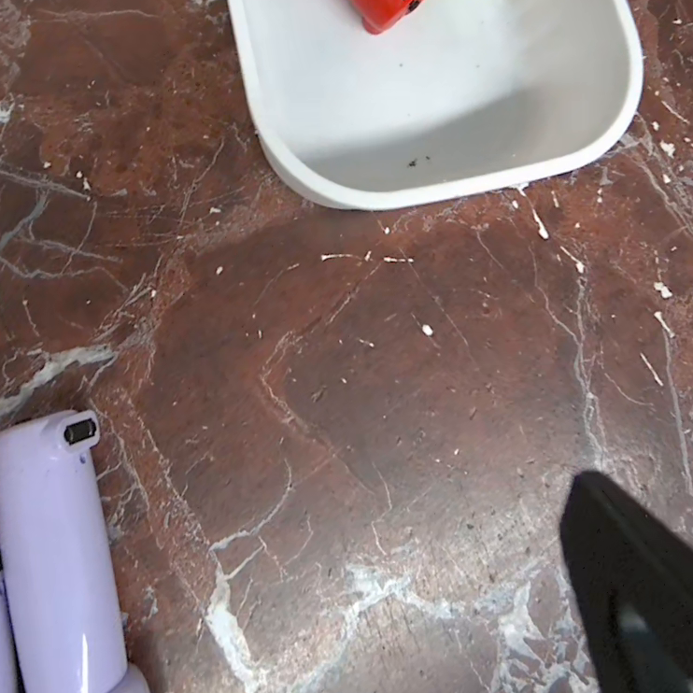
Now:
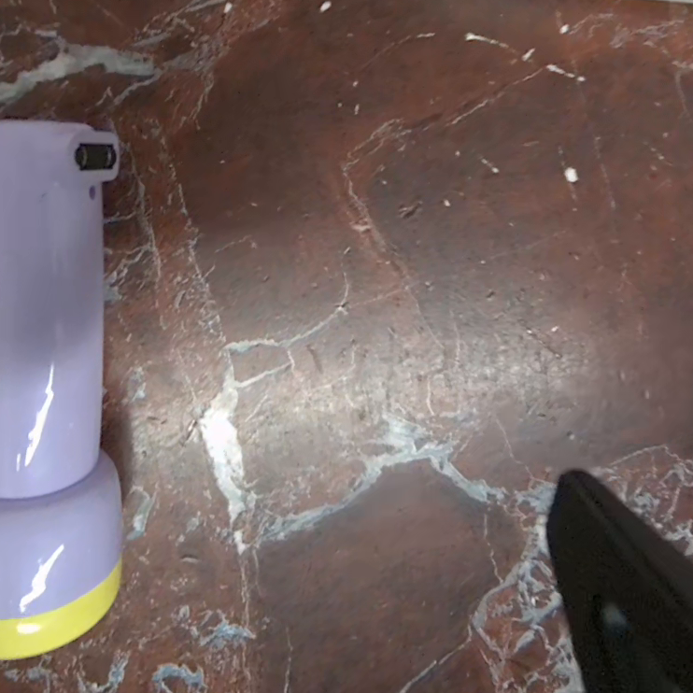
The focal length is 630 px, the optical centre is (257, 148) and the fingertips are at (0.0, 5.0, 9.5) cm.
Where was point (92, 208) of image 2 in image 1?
[86, 471]
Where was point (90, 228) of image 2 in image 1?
[86, 487]
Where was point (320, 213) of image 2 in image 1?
[254, 418]
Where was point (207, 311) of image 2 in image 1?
[190, 523]
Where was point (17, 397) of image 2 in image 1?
[58, 641]
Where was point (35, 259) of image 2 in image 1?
[51, 524]
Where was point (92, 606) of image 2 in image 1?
out of view
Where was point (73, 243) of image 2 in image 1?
[76, 503]
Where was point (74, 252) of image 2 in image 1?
[78, 510]
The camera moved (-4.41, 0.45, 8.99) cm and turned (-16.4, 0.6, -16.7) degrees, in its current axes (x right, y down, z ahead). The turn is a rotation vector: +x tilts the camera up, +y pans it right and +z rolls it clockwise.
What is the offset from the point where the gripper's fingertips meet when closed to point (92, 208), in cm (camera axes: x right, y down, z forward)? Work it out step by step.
Same point in image 1: (86, 471)
Lens distortion: small
Corrected for the turn = (86, 471) rotated by (16.4, -0.6, 16.7) degrees = (40, 214)
Parallax in x = 40 - 92 = -52 px
Pixels from centre = 40 - 257 = -217 px
Depth = (focal length × move right - pixels from centre × move ahead) / parallax = (630 × (-4.41) - (-217) × 8.99) / (-52) = (-2778.3 - (-1950.83)) / (-52) = -827.47 / (-52) = 15.9 cm
Right of the camera = (x - centre x) × depth / focal length = (92 - 257) × 15.9 / 630 = -4.2 cm
Down from the camera = (y - centre y) × depth / focal length = (208 - 148) × 15.9 / 630 = 1.5 cm
From the fingertips = (right, down, depth) - fingertips = (-4.2, 1.5, 15.9) - (0.0, 5.0, 9.5) = (-4.2, -3.5, 6.4) cm
Between the fingers? no
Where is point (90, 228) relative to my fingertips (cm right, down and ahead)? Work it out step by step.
Same point in image 1: (86, 487)
Lens distortion: small, but non-square pixels can throw off triangulation
Depth by eye ≈ 16.5 cm
Right of the camera = (x - centre x) × depth / focal length = (90 - 257) × 16.5 / 630 = -4.4 cm
Down from the camera = (y - centre y) × depth / focal length = (228 - 148) × 16.5 / 630 = 2.1 cm
From the fingertips = (right, down, depth) - fingertips = (-4.4, 2.1, 16.5) - (0.0, 5.0, 9.5) = (-4.4, -2.9, 7.0) cm
Between the fingers? no
